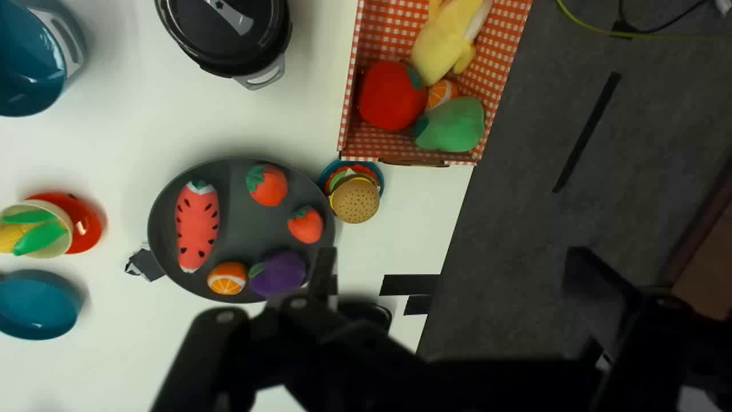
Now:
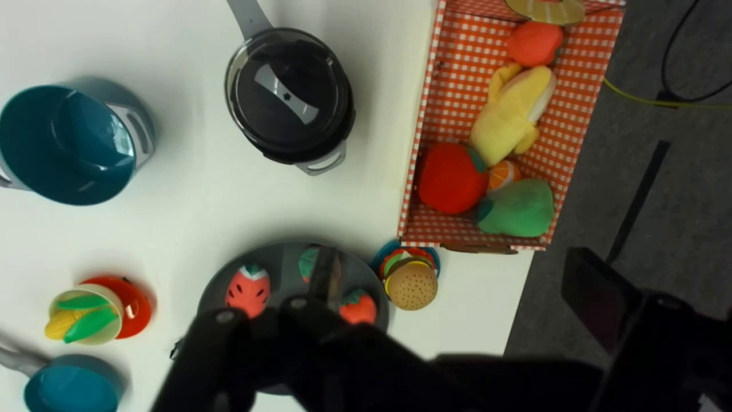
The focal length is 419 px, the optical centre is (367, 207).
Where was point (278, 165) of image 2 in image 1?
[217, 79]
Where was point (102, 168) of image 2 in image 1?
[31, 80]
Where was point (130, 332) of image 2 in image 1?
[82, 247]
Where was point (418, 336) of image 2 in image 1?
[363, 248]
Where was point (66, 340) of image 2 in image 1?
[15, 253]
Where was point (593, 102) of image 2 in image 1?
[524, 20]
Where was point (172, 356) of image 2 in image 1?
[127, 270]
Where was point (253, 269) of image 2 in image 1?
[199, 184]
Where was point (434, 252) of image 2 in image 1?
[378, 170]
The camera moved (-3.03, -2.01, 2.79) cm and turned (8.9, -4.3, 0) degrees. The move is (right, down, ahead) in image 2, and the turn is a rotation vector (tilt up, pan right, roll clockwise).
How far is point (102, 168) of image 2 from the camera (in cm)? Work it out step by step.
In image 1: (31, 80)
Lens distortion: small
With the camera's turn undone = (31, 80) rotated by (-8.9, 4.3, 0) degrees = (89, 153)
Parallax in y = 153 − 168 = -15 px
Pixels from centre = 153 − 207 = -54 px
Depth = (focal length × move down − pixels from centre × move ahead) ÷ parallax = (419 × (-2.01) − (-54) × 2.79) ÷ (-15) = (-842.19 − (-150.66)) ÷ (-15) = -691.53 ÷ (-15) = 46.1 cm
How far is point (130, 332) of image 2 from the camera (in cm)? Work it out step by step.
In image 1: (82, 247)
Lens distortion: small
With the camera's turn undone = (82, 247) rotated by (-8.9, 4.3, 0) degrees = (119, 311)
Parallax in y = 311 − 332 = -21 px
Pixels from centre = 311 − 207 = 104 px
Depth = (focal length × move down − pixels from centre × move ahead) ÷ parallax = (419 × (-2.01) − 104 × 2.79) ÷ (-21) = (-842.19 − 290.16) ÷ (-21) = -1132.35 ÷ (-21) = 53.9 cm
